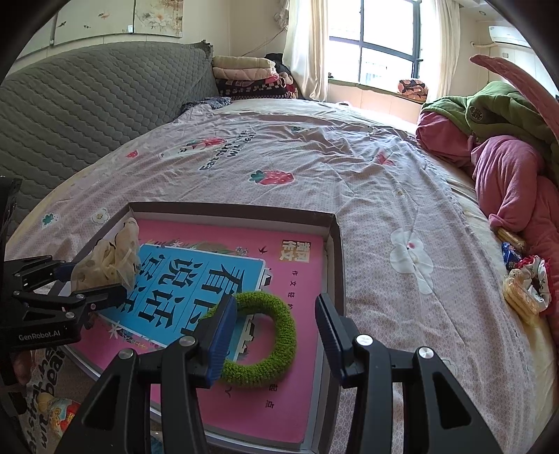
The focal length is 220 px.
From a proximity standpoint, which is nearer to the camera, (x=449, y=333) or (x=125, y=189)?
(x=449, y=333)

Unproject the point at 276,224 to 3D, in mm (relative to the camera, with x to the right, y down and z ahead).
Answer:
(-2, -23, 249)

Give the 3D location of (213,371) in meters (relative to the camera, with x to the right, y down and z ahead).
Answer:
(-0.024, 0.048, 0.069)

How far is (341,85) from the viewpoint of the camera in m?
1.985

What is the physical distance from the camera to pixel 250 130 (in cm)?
57.4

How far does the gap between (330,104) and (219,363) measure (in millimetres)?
1565

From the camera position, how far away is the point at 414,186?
13.82 inches

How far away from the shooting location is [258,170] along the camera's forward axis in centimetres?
38.2

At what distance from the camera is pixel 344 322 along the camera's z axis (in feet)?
0.298

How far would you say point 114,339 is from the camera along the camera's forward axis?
141 millimetres

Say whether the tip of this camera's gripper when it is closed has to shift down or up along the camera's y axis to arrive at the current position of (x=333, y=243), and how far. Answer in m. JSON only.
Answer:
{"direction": "up", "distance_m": 0.037}

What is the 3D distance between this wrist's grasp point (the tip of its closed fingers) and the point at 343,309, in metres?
0.047

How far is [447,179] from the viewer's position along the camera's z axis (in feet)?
1.350

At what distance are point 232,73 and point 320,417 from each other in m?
1.969

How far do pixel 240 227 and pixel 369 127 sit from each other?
2.173 ft

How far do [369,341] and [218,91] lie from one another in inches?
77.77

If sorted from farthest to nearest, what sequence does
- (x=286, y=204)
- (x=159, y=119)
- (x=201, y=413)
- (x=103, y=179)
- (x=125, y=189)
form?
(x=159, y=119) → (x=103, y=179) → (x=125, y=189) → (x=286, y=204) → (x=201, y=413)

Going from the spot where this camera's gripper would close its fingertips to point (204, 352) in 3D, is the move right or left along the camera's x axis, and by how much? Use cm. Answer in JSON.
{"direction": "left", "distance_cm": 2.9}

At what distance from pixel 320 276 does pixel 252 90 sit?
1.806 m

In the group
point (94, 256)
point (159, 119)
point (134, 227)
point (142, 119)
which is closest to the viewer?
point (94, 256)

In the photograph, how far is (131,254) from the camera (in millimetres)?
158

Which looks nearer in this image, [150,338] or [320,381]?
[320,381]

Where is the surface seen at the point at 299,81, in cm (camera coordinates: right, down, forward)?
(24.4, -178.0, 184.0)

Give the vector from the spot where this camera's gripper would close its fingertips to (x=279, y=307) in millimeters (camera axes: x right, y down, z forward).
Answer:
(0, 10, 23)

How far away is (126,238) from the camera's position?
0.159 meters

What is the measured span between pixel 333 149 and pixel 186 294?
45.4cm

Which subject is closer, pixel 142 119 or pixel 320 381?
pixel 320 381
